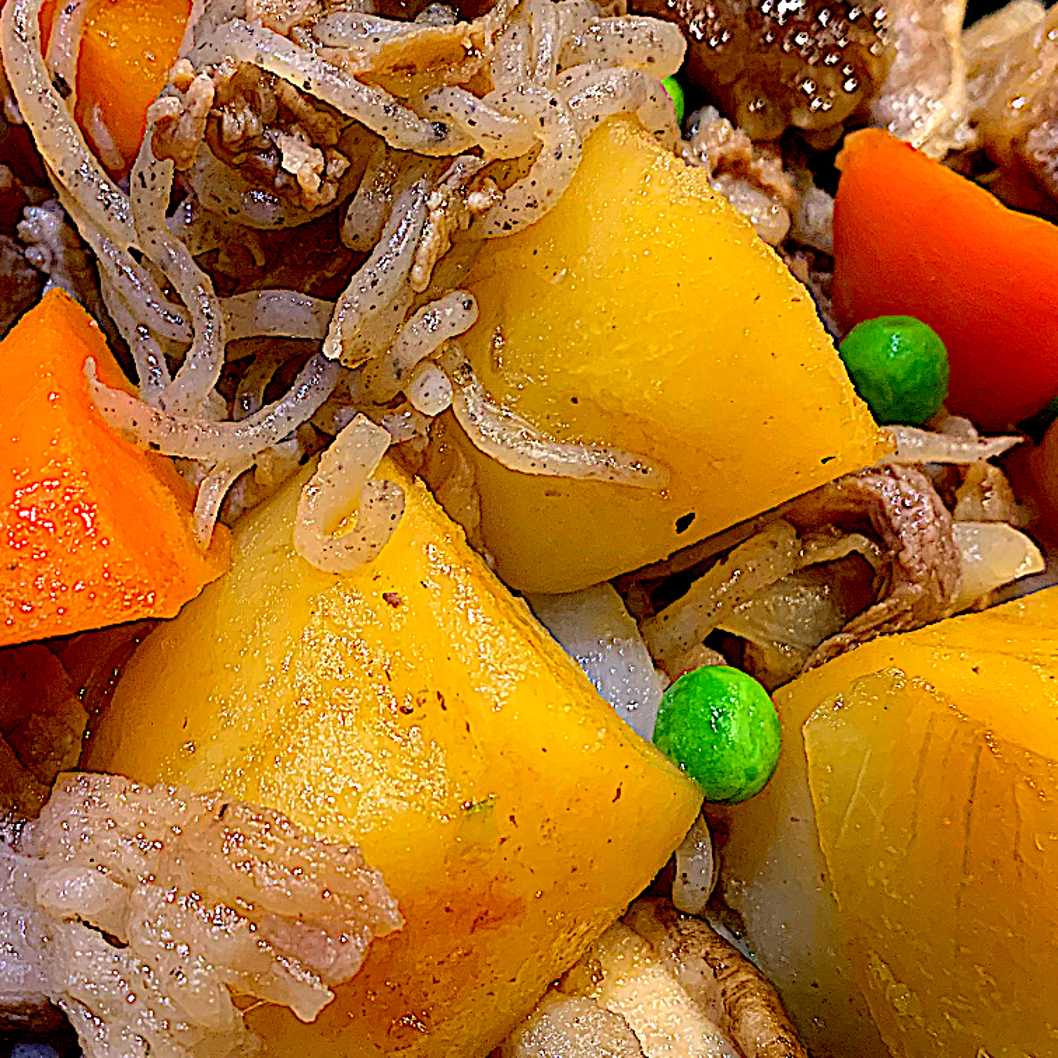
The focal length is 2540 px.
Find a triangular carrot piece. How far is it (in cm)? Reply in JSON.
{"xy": [11, 517], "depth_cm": 18.6}
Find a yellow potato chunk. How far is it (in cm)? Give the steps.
Pixel: (404, 782)
Edge pixels: (250, 516), (530, 1006)
Apparent size = sqrt((530 - 250)^2 + (1006 - 516)^2) = 564 px
Real size ≈ 4.2 cm
Depth = focal length * real size / apparent size = 2540 * 4.2 / 564 = 18.9 cm
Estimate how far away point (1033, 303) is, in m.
0.23
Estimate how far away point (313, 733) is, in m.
0.18
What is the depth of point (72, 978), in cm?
17.9
